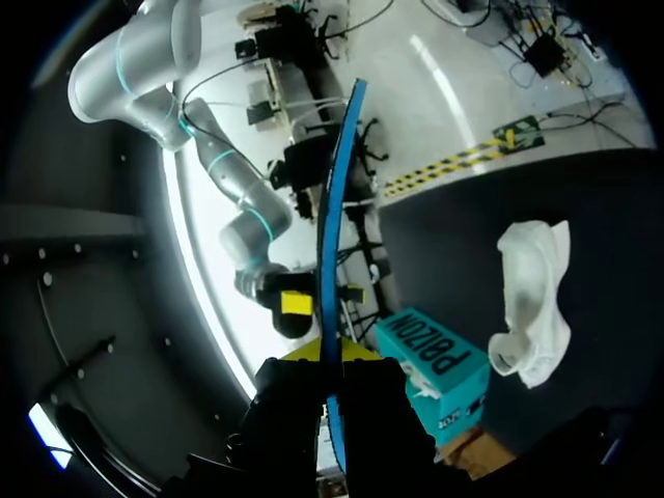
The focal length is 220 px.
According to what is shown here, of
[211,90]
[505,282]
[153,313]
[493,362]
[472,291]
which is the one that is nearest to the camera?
[493,362]

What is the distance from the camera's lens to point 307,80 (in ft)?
8.888

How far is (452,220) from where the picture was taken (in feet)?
1.374

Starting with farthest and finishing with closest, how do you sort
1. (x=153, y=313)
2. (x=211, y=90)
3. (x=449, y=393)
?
(x=211, y=90)
(x=153, y=313)
(x=449, y=393)

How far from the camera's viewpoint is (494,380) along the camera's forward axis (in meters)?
0.360

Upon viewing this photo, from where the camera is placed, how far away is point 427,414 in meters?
0.525

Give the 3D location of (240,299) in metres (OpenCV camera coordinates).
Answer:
(-1.359, 0.637, 2.928)

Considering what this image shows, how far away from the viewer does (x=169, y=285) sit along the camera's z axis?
2.415 metres

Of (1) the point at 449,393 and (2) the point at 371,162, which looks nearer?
(1) the point at 449,393

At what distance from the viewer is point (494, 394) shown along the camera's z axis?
14.02 inches

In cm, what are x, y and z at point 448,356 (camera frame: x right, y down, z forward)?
(28.0, 24.8, 44.3)

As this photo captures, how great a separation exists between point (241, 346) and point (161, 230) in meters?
2.105

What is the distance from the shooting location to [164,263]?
237.5 centimetres

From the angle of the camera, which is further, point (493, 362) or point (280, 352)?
point (280, 352)

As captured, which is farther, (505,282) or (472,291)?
(472,291)

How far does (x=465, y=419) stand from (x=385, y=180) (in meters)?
2.124

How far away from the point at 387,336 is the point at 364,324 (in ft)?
9.401

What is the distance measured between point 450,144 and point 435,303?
108.9 cm

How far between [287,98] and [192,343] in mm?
3974

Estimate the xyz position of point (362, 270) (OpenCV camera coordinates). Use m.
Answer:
(0.426, 0.224, 3.271)

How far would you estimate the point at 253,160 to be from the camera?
2.735 meters

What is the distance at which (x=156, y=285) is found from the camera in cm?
233.5

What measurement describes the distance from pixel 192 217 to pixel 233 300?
4.512 ft
